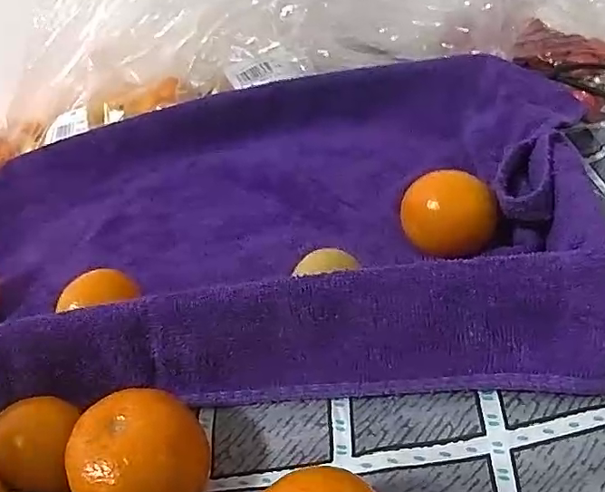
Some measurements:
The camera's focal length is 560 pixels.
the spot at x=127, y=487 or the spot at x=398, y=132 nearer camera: The spot at x=127, y=487
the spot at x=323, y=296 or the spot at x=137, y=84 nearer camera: The spot at x=323, y=296
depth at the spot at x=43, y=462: 14 cm
